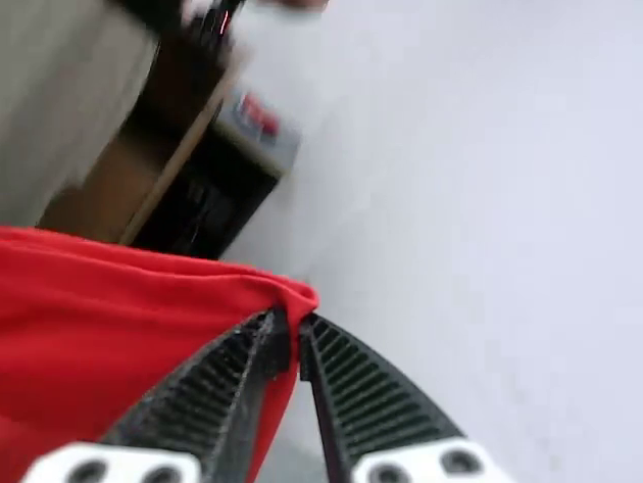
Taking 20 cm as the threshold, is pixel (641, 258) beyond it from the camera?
Yep
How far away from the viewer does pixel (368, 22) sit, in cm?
154.3
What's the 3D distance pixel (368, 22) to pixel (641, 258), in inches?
49.7
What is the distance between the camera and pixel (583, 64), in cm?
80.4
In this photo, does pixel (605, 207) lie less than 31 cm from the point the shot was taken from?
Nope
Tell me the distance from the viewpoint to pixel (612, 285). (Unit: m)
0.558
